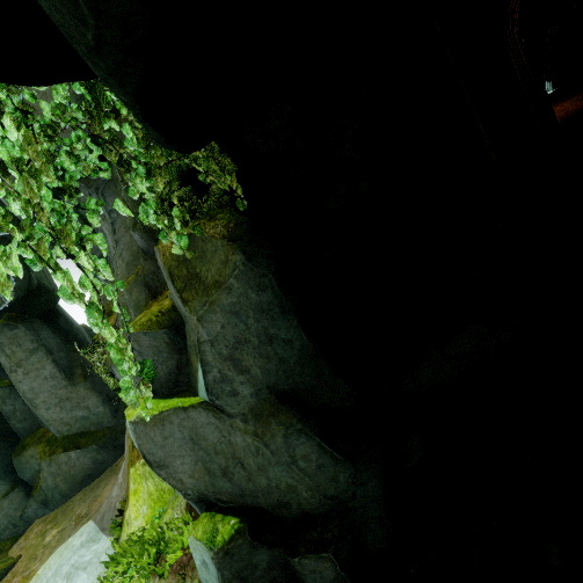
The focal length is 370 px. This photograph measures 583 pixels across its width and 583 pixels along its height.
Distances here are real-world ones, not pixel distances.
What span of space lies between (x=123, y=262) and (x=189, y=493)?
16.7 ft

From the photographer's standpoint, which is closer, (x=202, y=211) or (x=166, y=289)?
(x=202, y=211)

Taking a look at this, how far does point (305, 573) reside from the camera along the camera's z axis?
4.50m

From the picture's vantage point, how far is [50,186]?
11.0ft

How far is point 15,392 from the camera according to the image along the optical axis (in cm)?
1416

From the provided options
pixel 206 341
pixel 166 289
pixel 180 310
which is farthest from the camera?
pixel 166 289

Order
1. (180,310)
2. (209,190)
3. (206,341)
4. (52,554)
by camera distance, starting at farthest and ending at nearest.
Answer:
(52,554), (209,190), (180,310), (206,341)

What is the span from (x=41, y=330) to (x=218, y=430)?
12686mm

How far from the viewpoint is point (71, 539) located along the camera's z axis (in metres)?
9.94

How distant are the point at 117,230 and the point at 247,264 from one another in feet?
16.0

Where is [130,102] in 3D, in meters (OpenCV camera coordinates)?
(-0.94, -1.08, 2.14)

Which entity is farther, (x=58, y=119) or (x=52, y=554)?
(x=52, y=554)

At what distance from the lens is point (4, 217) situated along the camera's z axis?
2562 millimetres

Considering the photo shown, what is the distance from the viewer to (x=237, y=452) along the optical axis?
488 cm

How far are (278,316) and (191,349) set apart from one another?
4.44 ft

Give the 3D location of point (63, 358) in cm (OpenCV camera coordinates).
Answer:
(-913, 270, 1388)

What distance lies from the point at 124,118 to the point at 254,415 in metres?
5.62

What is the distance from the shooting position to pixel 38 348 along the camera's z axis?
13.4 metres

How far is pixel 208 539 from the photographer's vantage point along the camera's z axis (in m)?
4.48

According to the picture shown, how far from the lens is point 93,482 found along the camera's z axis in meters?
12.7

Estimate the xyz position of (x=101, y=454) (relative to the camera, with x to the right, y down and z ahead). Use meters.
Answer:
(-7.14, 6.13, 12.92)

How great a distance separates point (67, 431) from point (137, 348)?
36.7 feet

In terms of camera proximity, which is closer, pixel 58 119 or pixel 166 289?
pixel 58 119
